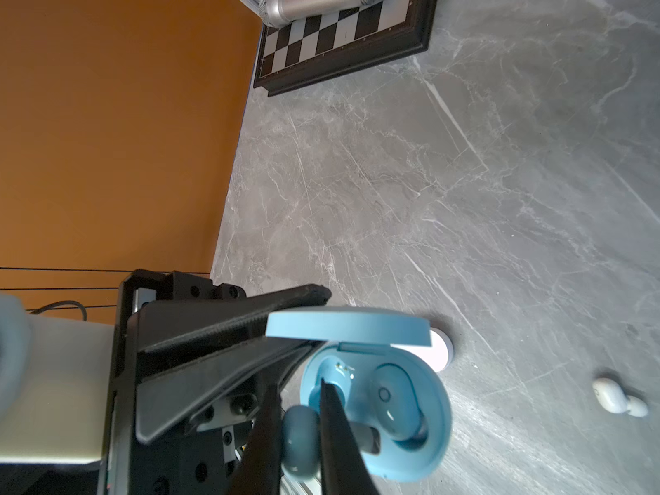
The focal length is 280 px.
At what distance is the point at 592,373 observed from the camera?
0.24m

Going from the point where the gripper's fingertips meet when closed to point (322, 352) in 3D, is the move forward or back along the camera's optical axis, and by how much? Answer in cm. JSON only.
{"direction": "forward", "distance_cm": 2.3}

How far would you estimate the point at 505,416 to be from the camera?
27.0 cm

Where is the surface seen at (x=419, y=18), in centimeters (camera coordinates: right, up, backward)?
(10.0, 24.3, -32.3)

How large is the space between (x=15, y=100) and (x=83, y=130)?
0.09 metres

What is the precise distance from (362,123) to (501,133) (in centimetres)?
17.1

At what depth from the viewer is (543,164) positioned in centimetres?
26.8

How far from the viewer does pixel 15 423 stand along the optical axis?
80mm

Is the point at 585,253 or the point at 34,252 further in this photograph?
the point at 34,252

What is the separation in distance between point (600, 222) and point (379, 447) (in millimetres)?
258

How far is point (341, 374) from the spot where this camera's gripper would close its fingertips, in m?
0.02

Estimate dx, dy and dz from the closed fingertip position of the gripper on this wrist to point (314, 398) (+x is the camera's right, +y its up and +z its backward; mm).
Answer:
(3, -8, -18)

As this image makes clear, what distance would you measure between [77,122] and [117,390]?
0.55 meters

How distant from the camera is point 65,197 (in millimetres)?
450

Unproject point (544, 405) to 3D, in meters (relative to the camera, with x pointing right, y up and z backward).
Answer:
(0.177, -0.123, -0.255)

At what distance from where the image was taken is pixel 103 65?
0.45 m

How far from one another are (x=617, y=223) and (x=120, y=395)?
0.34 meters

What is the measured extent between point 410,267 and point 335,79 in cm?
29.4

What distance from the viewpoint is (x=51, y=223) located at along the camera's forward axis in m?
0.44

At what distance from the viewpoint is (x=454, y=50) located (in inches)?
12.75

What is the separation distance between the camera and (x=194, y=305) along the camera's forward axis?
11.0cm

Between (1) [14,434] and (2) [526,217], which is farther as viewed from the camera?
(2) [526,217]

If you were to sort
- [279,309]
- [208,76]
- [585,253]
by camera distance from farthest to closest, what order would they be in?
[208,76] → [585,253] → [279,309]

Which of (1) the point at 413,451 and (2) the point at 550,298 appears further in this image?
(2) the point at 550,298

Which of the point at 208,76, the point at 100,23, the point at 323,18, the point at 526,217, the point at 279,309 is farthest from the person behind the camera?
the point at 208,76

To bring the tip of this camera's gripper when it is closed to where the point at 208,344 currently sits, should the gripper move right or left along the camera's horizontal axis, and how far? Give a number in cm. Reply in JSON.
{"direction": "left", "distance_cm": 4.2}

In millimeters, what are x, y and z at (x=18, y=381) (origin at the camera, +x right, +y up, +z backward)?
(-98, -40, -78)
